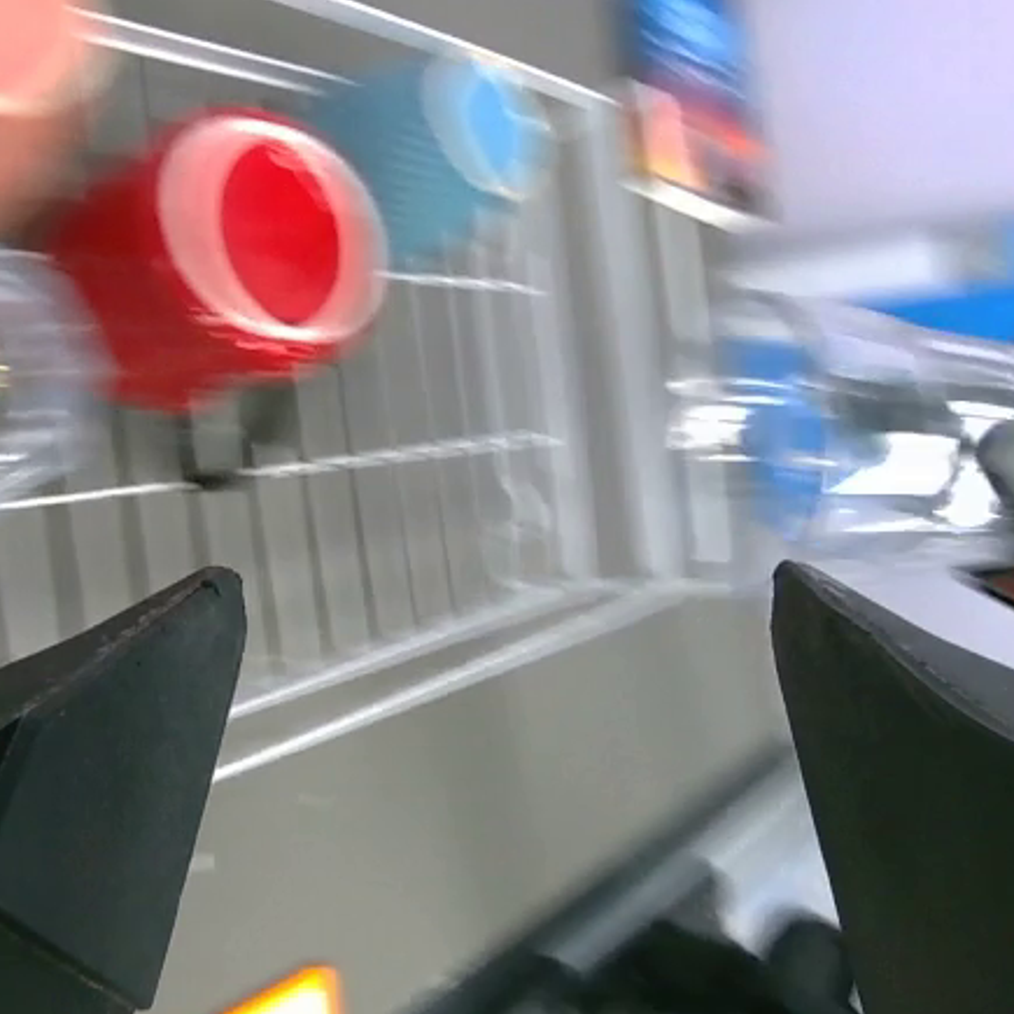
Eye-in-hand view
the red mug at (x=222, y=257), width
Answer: 9.8 centimetres
